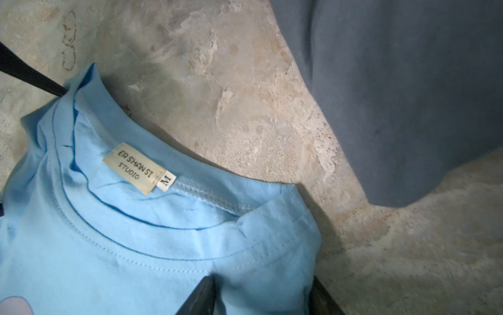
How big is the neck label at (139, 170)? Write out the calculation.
True size ≈ 4.5 cm
Opposite edges: (111, 151), (167, 190)
Apparent size = √((167 − 111)² + (190 − 151)²) = 68 px
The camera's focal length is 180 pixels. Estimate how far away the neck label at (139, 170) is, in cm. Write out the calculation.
Distance from the camera = focal length × true size ÷ apparent size = 180 × 4.5 ÷ 68 = 11.9 cm
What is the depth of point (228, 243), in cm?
9.5
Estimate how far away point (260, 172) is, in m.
0.11
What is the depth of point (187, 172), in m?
0.11
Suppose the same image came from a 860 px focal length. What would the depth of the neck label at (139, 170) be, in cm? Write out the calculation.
Distance from the camera = focal length × true size ÷ apparent size = 860 × 4.5 ÷ 68 = 56.9 cm
